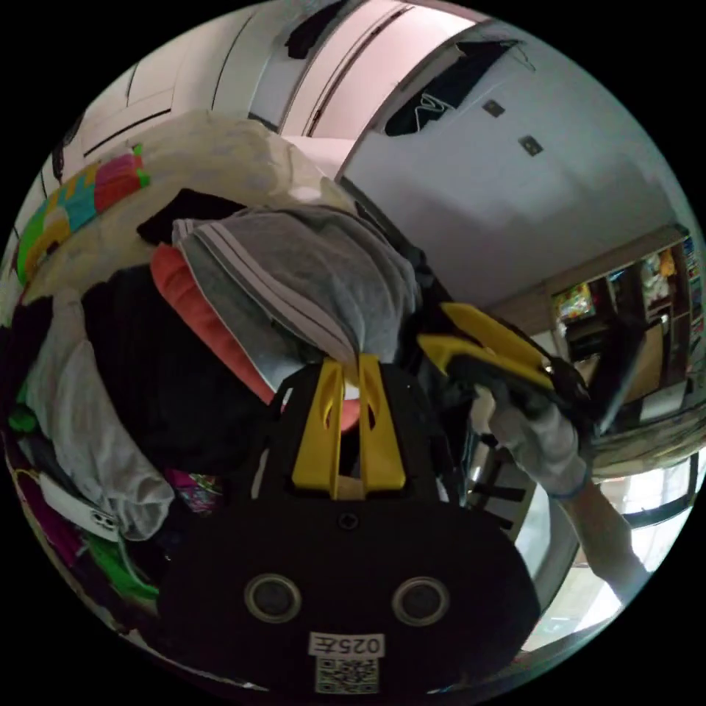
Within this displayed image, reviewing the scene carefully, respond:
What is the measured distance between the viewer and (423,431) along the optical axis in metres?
0.076

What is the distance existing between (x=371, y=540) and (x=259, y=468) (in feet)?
0.147

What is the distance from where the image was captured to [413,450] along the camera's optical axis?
0.069m

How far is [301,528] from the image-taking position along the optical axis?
0.043 m

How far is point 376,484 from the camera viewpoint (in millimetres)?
60

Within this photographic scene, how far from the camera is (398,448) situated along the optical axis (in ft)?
0.233

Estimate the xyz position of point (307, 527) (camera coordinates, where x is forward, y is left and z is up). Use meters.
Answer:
(0.043, 0.013, -0.044)

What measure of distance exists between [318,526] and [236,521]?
24 mm

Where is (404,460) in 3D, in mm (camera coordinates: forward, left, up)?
(67, -17, -35)

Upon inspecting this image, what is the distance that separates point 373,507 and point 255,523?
3.4 centimetres

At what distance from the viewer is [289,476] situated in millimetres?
61

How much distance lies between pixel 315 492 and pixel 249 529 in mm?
25

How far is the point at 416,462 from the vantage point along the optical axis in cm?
6.5

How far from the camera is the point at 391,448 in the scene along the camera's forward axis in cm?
7.1

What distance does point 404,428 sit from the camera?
3.05 inches

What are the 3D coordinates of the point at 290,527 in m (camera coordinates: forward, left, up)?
(0.043, 0.018, -0.045)
